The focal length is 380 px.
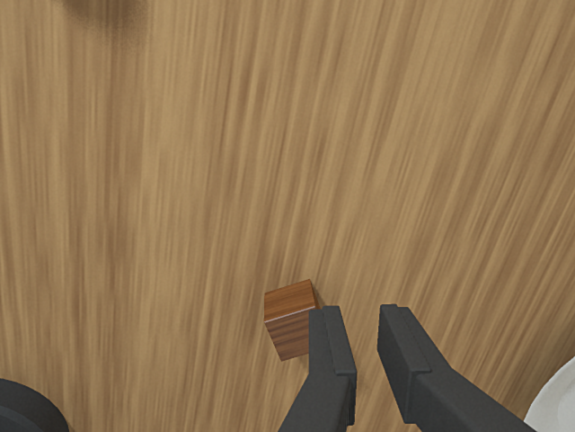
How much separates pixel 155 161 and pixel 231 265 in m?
0.07

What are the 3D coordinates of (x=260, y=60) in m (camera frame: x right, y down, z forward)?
(-0.013, -0.072, 0.175)

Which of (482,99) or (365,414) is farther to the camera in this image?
(365,414)

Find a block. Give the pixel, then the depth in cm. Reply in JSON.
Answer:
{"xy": [289, 318], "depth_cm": 19.4}

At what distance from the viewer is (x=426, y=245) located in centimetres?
21.4

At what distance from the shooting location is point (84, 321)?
0.727 feet

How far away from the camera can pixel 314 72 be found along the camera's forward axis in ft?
0.58

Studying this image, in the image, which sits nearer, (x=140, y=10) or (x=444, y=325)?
(x=140, y=10)

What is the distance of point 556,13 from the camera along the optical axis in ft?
0.57

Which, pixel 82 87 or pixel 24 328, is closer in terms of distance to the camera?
pixel 82 87

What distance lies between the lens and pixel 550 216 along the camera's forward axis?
0.691 ft

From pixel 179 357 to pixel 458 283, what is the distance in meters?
0.18

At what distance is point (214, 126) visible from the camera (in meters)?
0.18

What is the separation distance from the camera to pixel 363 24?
6.75 inches

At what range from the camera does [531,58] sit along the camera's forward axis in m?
0.18

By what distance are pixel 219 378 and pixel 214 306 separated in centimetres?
5.4

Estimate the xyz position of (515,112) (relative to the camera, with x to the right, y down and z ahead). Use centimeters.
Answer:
(11.4, -5.2, 18.9)

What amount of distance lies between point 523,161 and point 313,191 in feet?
0.37
